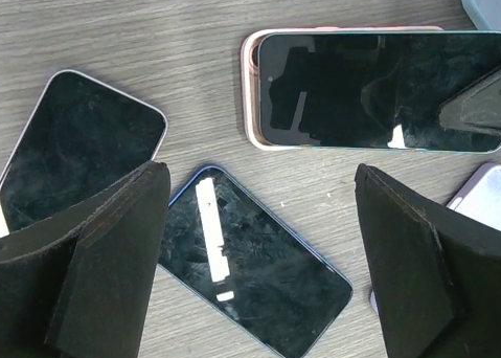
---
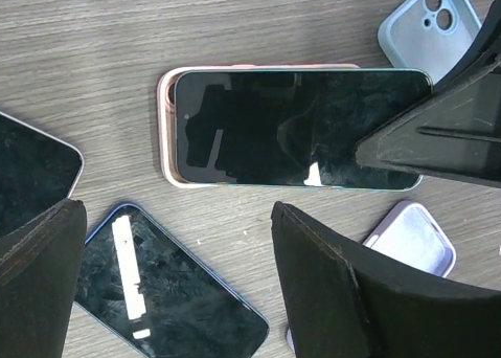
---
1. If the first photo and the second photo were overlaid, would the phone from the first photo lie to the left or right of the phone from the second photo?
right
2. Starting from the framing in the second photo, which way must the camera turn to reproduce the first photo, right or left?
left
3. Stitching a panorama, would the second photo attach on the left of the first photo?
no
